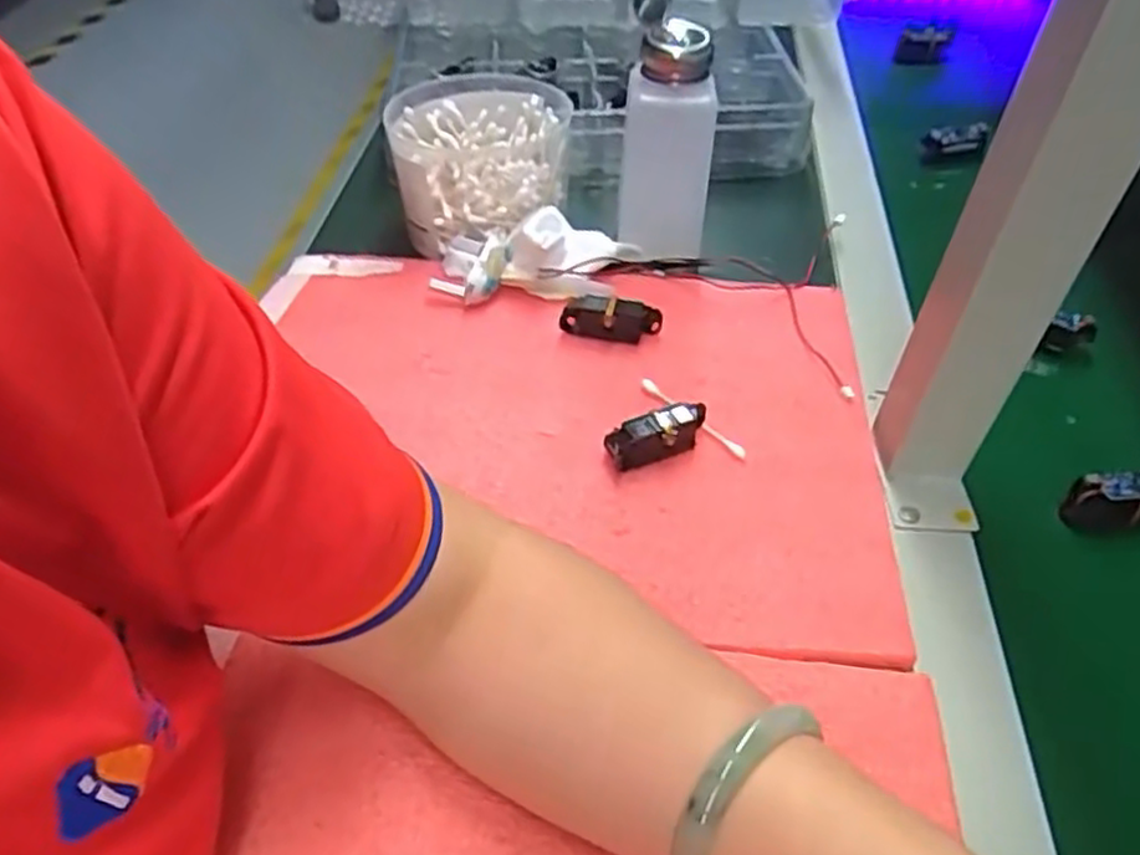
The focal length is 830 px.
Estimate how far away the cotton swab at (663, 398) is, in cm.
44.0
